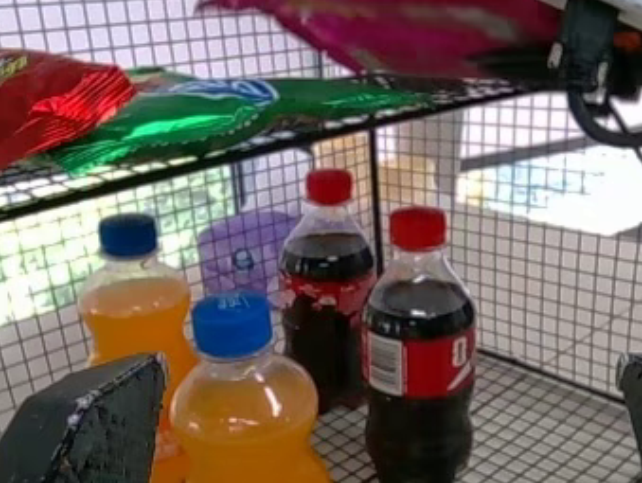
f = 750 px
(1) How far does the spot at <404, 440> sit from the cola bottles at <419, 366>, in centimetres? Roughly is fine.
Solution: 4
(2) How far does the spot at <419, 232> sit from the spot at <241, 129>, in centimetres? Roughly is fine.
Solution: 14
(3) How far does the spot at <21, 78> sit from the spot at <279, 394>, in centimetres? Roughly is fine.
Solution: 14
(4) How far does the spot at <470, 328> sit from the spot at <355, 241>, in centimetres? Roughly is fine.
Solution: 10
(5) Next: the cola bottles at <419, 366> or the spot at <241, 129>, which is closer to the camera?
Solution: spot at <241, 129>
(6) Quick one: depth of the spot at <470, 328>, in centimetres? Roughly is fine.
Solution: 37
